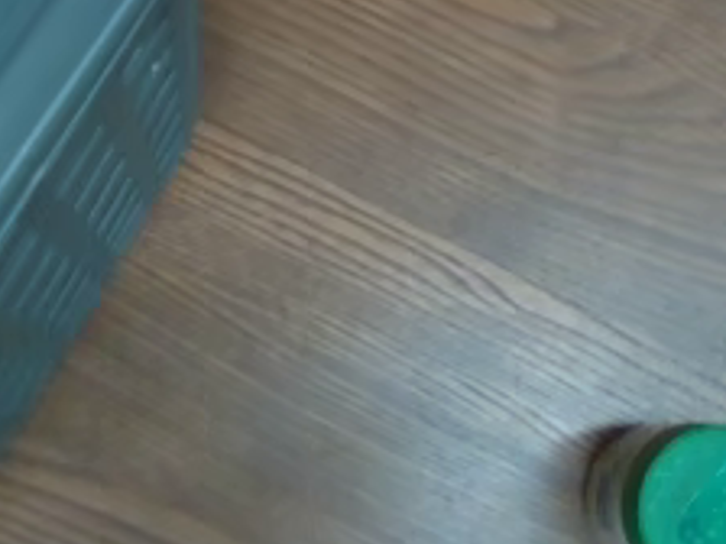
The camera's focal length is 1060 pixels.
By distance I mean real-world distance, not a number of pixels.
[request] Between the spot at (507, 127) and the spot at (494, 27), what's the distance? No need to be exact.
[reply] 5 centimeters
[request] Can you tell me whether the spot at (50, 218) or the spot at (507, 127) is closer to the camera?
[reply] the spot at (50, 218)
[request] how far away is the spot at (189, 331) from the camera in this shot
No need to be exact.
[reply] 48 centimeters
